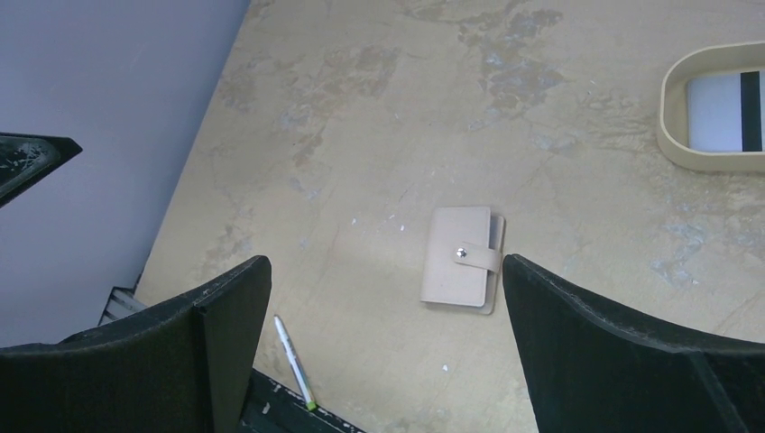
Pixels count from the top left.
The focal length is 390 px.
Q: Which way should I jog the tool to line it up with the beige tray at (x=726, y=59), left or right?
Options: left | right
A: right
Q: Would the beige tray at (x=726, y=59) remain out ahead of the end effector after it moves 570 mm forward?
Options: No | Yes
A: No
